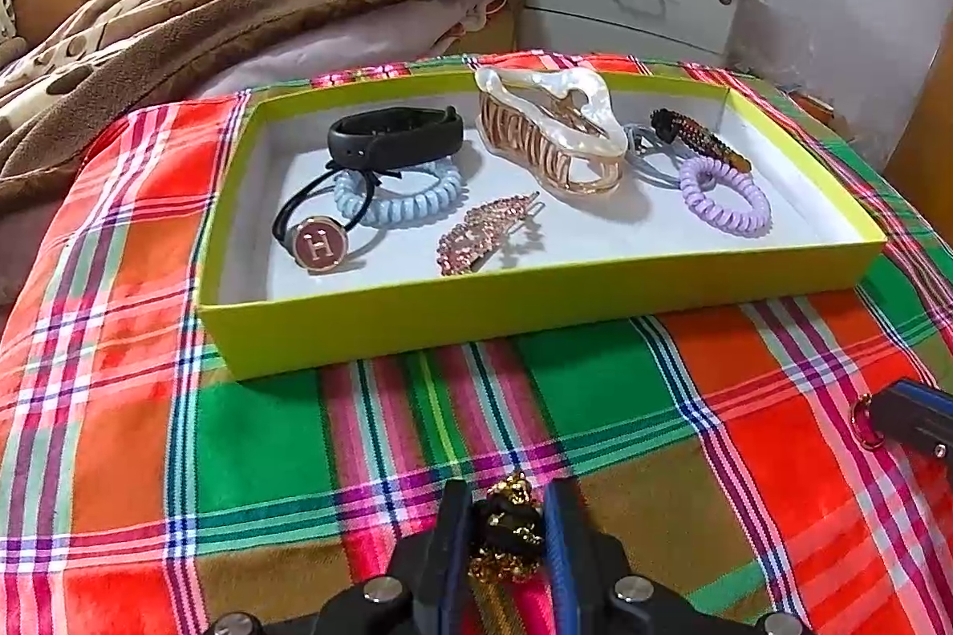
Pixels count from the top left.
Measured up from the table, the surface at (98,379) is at 0.000 m.
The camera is 0.127 m above the table.
